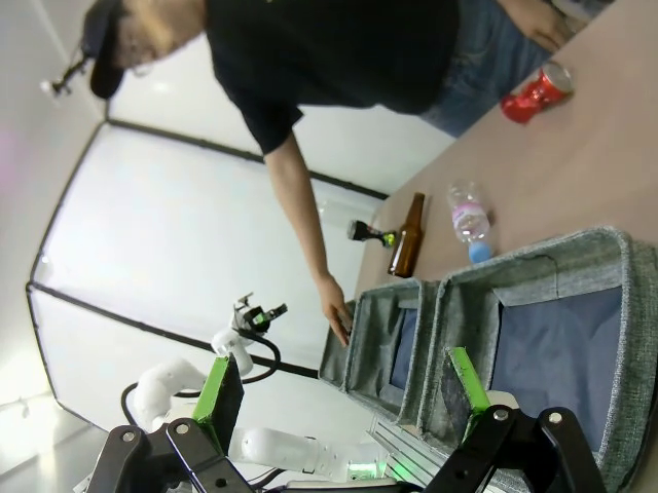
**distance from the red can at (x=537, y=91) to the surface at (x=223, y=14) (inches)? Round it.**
It's about 21 inches.

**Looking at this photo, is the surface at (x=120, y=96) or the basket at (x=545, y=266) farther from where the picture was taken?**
The surface at (x=120, y=96) is farther.

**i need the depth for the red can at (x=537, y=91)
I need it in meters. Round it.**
I'd say 0.42 meters.

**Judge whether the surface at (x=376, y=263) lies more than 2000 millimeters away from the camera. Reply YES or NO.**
NO.

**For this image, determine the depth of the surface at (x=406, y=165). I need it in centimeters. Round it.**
Its depth is about 171 centimeters.

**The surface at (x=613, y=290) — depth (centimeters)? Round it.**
Around 28 centimeters.

